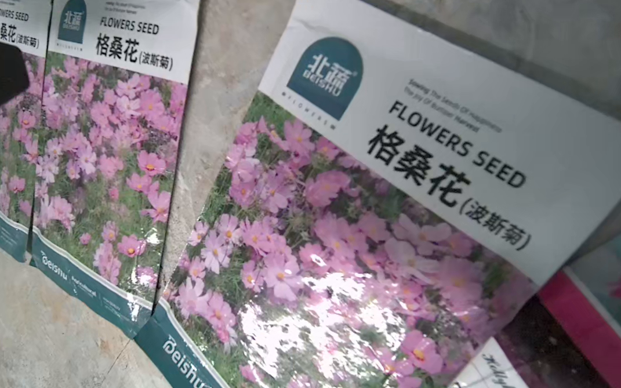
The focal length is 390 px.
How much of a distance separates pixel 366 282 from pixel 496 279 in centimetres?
3.8

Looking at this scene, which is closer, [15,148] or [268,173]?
[268,173]

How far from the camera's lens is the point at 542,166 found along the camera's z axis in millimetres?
122

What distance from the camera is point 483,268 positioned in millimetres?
128

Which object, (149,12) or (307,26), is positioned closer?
(307,26)

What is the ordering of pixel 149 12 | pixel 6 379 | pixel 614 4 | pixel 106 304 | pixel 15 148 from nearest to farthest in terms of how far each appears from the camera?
pixel 614 4
pixel 149 12
pixel 106 304
pixel 15 148
pixel 6 379

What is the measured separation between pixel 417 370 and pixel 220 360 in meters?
0.080

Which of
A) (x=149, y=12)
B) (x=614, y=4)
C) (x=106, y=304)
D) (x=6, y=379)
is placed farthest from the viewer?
(x=6, y=379)

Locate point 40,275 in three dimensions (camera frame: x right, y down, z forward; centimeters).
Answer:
(-17.5, 5.0, 22.6)

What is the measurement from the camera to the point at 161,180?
177 millimetres

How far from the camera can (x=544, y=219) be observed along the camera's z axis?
0.401ft

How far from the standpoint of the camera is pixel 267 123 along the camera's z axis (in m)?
0.153

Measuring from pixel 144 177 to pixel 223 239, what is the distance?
2.13 inches

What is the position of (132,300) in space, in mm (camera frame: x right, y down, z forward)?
(-92, 51, 187)

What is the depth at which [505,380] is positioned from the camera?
0.127 meters

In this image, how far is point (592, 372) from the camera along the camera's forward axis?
0.119 metres

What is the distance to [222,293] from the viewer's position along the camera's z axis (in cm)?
16.3

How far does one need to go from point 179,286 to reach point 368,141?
0.104m

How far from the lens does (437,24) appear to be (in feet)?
0.431

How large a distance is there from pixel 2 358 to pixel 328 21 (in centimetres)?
31.1

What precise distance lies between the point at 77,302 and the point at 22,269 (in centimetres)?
6.6

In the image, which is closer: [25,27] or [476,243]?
[476,243]

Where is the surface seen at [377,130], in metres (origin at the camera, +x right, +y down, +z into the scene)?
(0.021, -0.020, 0.136)
